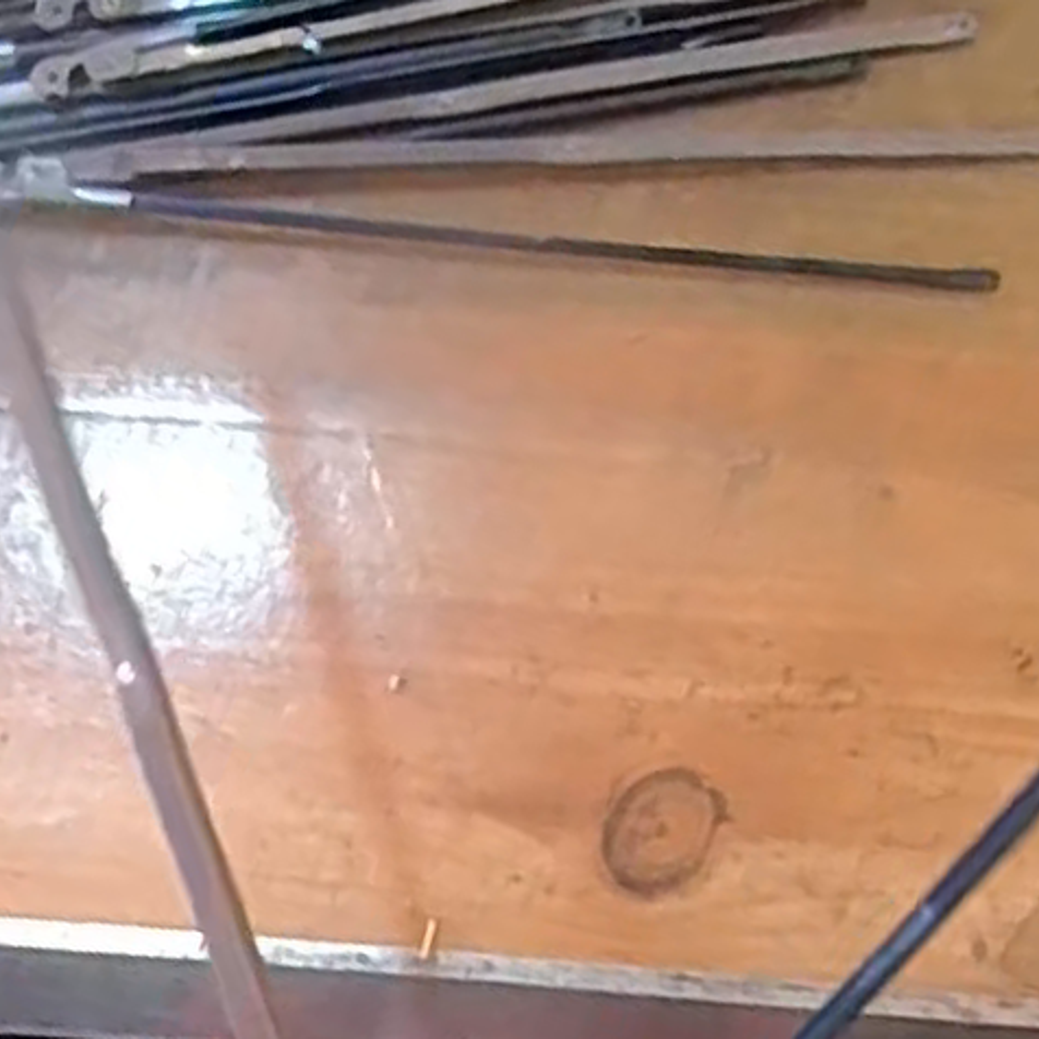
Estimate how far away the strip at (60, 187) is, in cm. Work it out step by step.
Edges: (7, 181), (1000, 281)
Actual size ≈ 16.6 cm
Apparent size = √((1000 - 7)² + (281 - 181)²) = 998 px
Focal length ≈ 1480 px
Distance from the camera = focal length × actual size / apparent size = 1480 × 16.6 / 998 = 24.6 cm
